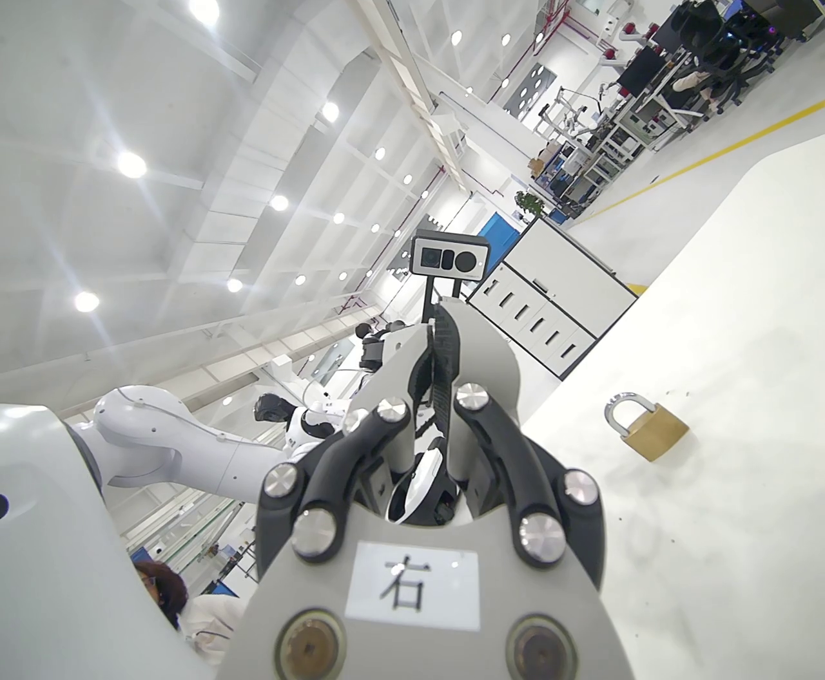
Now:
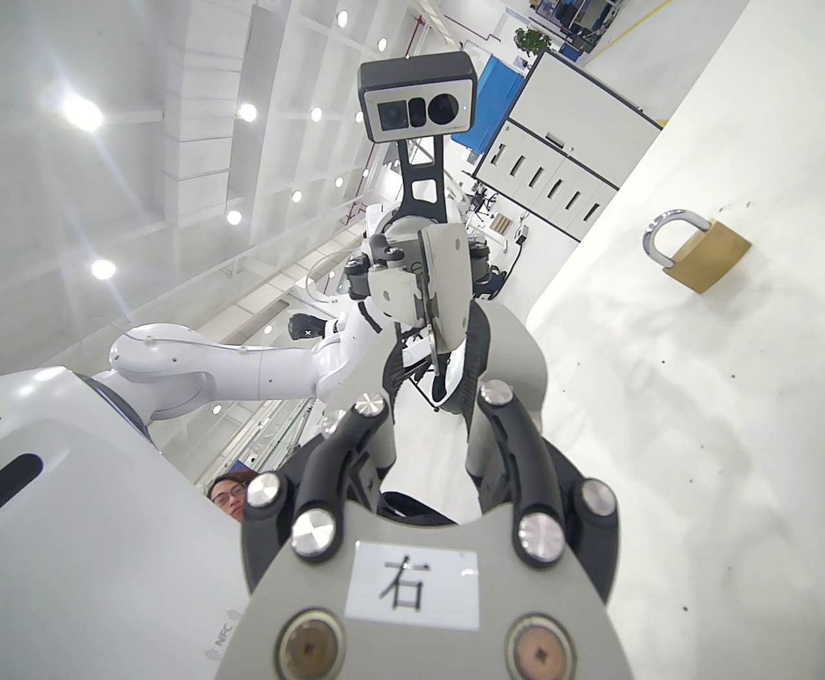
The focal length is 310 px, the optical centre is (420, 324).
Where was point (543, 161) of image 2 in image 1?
[529, 300]
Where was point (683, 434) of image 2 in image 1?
[633, 590]
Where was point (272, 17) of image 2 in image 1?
[322, 138]
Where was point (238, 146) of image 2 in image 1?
[261, 227]
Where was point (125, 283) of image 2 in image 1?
[106, 321]
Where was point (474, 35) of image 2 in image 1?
[483, 188]
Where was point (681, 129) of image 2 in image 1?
[639, 317]
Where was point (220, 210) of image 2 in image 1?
[223, 276]
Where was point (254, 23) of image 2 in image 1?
[306, 139]
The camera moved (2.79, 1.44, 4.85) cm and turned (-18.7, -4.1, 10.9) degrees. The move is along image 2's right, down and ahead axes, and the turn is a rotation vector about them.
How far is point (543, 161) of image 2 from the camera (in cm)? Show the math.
In image 1: (529, 300)
Lens distortion: small
With the camera's turn undone = (529, 300) rotated by (18.7, 4.1, -10.9) degrees = (549, 164)
Shift in x = 549 − 543 = 6 px, too small to triangulate
Depth ≈ 213.0 cm
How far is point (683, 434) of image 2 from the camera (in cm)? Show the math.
In image 1: (633, 590)
Lens distortion: too large to triangulate
Depth ≈ 18.3 cm
